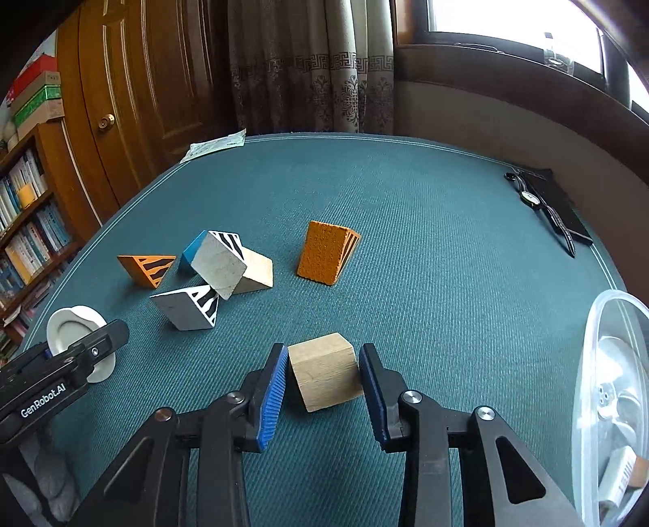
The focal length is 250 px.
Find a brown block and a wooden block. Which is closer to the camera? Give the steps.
Brown block: pixel (147, 271), depth ≈ 17.1 cm
Wooden block: pixel (325, 368), depth ≈ 10.8 cm
Compare the depths: 10.8 < 17.1
Answer: wooden block
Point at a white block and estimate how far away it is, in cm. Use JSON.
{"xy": [219, 262], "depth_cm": 15.4}
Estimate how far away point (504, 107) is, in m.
0.312
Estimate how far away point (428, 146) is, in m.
0.359
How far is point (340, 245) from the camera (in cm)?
16.8
